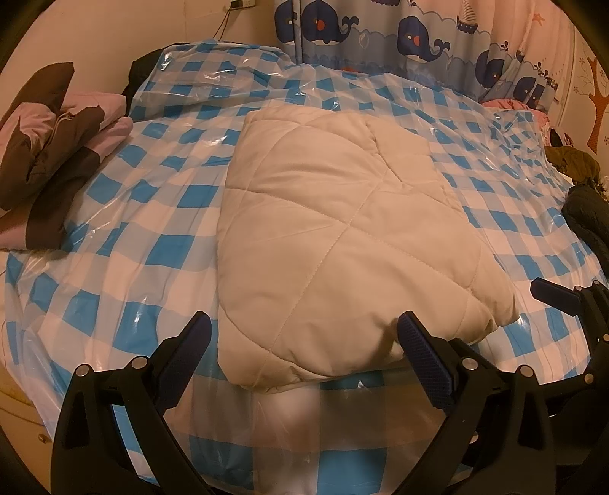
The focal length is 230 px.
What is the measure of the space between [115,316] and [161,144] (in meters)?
0.417

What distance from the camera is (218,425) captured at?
0.150 m

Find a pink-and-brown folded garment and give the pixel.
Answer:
[50,160]

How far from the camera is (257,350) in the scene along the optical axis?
0.436ft

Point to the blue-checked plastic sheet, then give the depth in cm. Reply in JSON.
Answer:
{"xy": [160, 213], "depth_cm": 31.4}

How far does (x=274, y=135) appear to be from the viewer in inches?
8.45

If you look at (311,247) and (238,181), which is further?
(238,181)

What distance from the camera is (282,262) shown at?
0.478ft

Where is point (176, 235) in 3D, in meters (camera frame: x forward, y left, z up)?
(0.290, 0.171, 0.019)

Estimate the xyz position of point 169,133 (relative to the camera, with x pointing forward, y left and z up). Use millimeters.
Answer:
(462, 325, 286)

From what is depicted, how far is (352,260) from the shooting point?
137mm

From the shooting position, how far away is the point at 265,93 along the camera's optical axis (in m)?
0.558

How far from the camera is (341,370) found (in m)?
0.130

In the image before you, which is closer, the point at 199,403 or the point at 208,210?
the point at 199,403

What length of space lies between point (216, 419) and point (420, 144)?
13.78 inches

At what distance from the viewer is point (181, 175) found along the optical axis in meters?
0.381

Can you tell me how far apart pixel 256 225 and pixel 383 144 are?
0.498 feet

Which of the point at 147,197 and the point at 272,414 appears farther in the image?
the point at 147,197

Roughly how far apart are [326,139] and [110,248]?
319 mm
